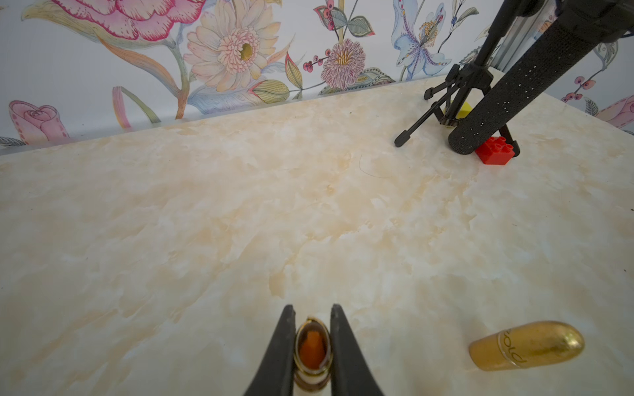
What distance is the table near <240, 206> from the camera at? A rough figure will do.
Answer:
It's about 238 millimeters away.
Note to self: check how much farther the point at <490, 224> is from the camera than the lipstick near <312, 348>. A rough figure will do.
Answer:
By about 166 millimeters.
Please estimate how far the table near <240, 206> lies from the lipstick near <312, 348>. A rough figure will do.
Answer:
Roughly 180 millimeters in a straight line.
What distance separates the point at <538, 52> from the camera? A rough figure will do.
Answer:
That's 211 millimeters.
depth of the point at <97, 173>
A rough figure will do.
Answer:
Depth: 251 millimeters.
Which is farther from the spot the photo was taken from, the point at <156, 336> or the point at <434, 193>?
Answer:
The point at <434, 193> lies farther out.
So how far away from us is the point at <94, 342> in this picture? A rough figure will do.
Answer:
Depth: 156 millimeters.
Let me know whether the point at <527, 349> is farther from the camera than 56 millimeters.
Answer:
Yep
